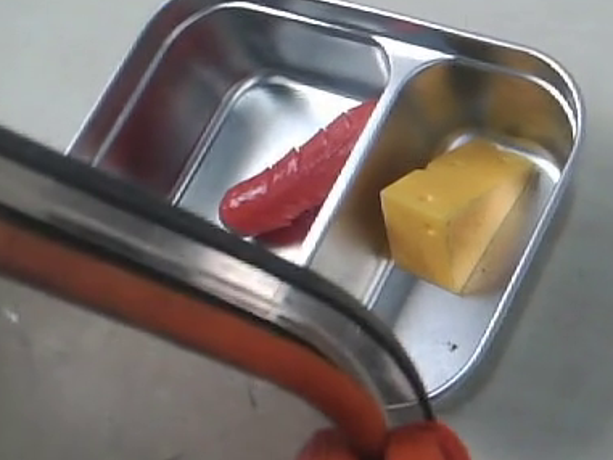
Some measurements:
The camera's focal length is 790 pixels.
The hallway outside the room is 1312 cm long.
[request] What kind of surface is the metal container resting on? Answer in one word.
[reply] Table
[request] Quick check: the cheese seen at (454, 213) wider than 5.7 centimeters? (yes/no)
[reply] no
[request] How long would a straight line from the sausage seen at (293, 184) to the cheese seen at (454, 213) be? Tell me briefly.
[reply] Close to 8.5 centimeters.
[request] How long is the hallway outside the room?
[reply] The hallway outside the room is 1312 cm long.
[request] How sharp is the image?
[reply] The image is somewhat soft and grainy, with little fine detail.
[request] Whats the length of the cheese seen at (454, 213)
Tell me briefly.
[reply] Probably 6.9 centimeters.
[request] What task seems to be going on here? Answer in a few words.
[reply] Handling food in a lunch tray
